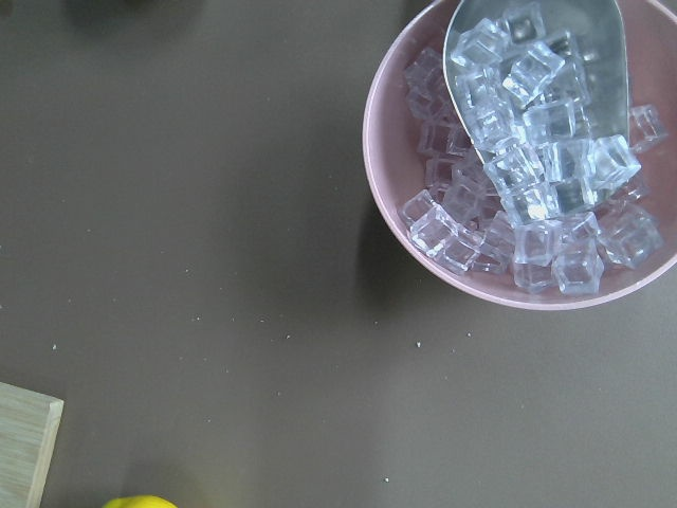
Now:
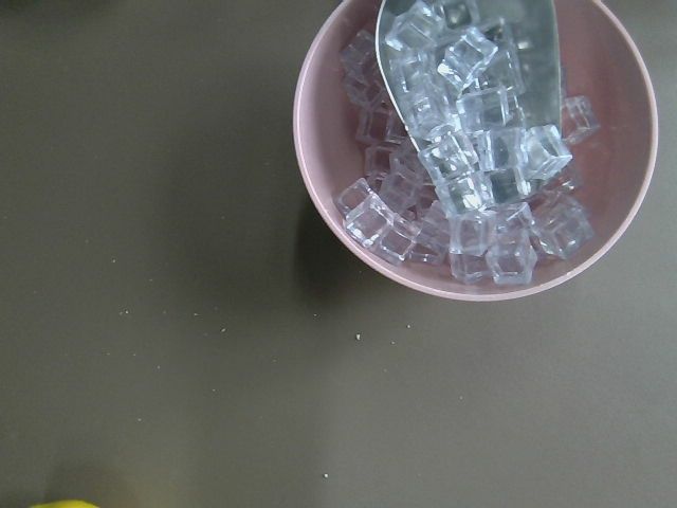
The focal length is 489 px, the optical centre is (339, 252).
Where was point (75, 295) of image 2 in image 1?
[151, 302]
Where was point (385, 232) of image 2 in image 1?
[449, 242]
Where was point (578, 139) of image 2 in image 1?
[644, 147]
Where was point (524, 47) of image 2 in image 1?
[590, 58]
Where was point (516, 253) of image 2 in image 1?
[584, 263]
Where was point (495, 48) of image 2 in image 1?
[562, 61]
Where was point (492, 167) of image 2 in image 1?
[558, 178]
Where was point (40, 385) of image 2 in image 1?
[119, 386]
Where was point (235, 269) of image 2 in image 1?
[299, 278]
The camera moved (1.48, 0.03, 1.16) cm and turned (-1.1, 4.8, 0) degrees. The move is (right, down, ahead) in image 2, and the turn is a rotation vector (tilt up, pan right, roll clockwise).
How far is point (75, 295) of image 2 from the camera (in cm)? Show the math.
In image 1: (151, 302)
Lens distortion: small
Without the rotation = (151, 302) rotated by (1.1, -4.8, 0) degrees = (103, 294)
Shift in x = 103 − 75 = 28 px
Pixels from centre = 103 − 339 = -236 px
Depth = (focal length × move right − pixels from centre × move ahead) ÷ shift = (489 × 1.48 − (-236) × 1.16) ÷ 28 = (723.72 − (-273.76)) ÷ 28 = 997.48 ÷ 28 = 35.6 cm
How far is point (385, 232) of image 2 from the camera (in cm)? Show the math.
In image 1: (449, 242)
Lens distortion: small
Without the rotation = (449, 242) rotated by (1.1, -4.8, 0) degrees = (407, 233)
Shift in x = 407 − 385 = 22 px
Pixels from centre = 407 − 339 = 68 px
Depth = (focal length × move right − pixels from centre × move ahead) ÷ shift = (489 × 1.48 − 68 × 1.16) ÷ 22 = (723.72 − 78.88) ÷ 22 = 644.84 ÷ 22 = 29.3 cm
